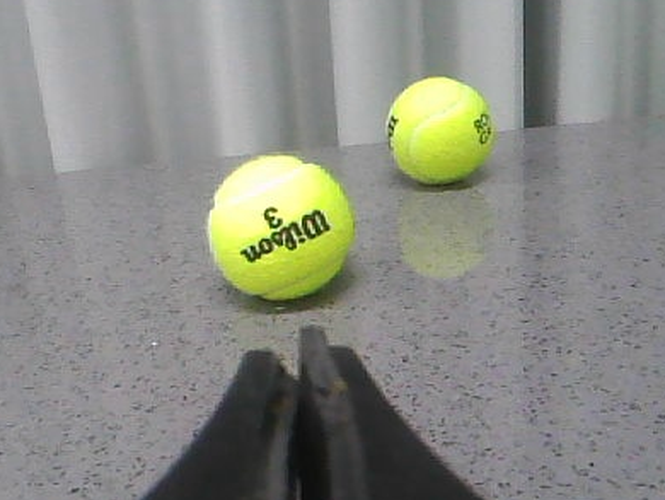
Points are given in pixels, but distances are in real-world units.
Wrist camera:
**Question:** Measure the straight-line distance from the point at [616, 265] to the point at [248, 337].
**Answer:** Around 18.0 cm.

**Question:** Give me the depth of the point at [210, 4].
**Answer:** Looks like 62.5 cm.

**Question:** Would you say the point at [437, 483] is behind the point at [623, 58], depth-wise, from the camera's view?
**Answer:** no

**Question:** Depth estimate for the point at [9, 308], please.
**Answer:** Its depth is about 42.1 cm.

**Question:** Need to know if the point at [653, 207] is further from the camera than the point at [616, 265].
**Answer:** yes

**Question:** Estimate the distance from the camera to the point at [248, 337].
**Answer:** 36.8 cm, roughly.

